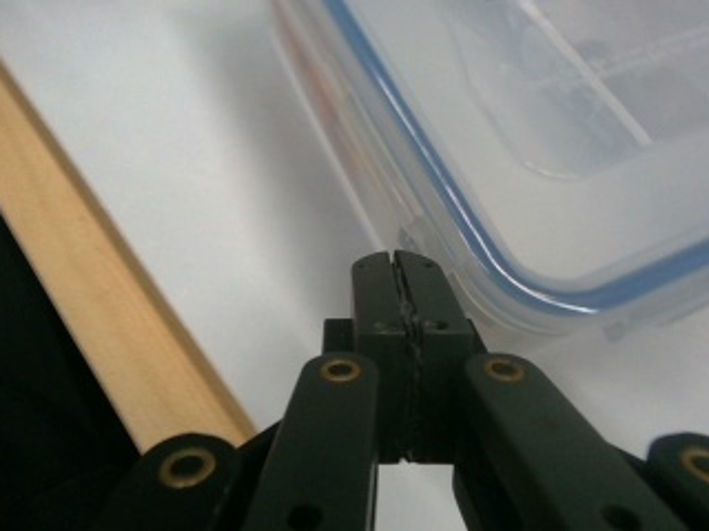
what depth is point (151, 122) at 7.5 inches
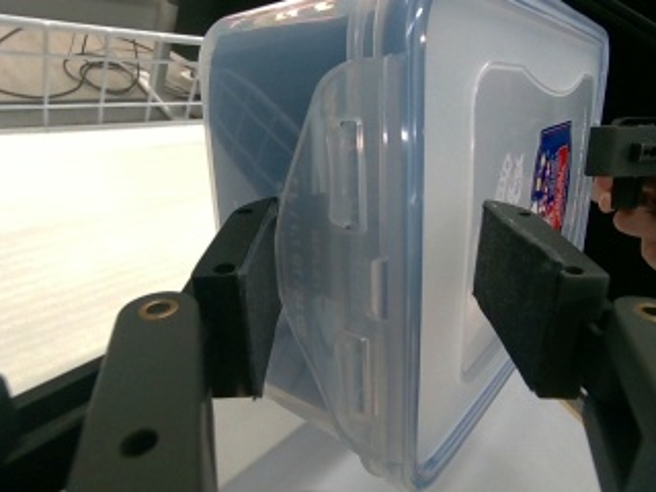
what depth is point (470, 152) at 5.3 inches
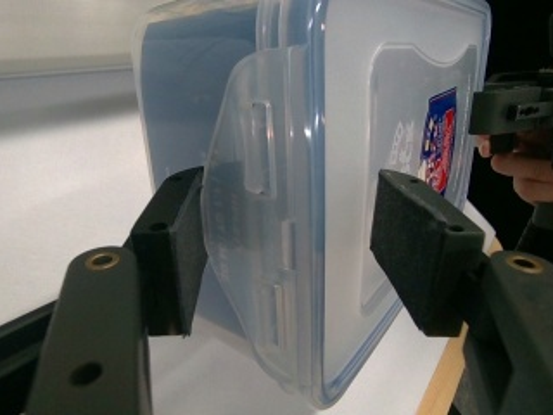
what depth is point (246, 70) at 3.7 inches
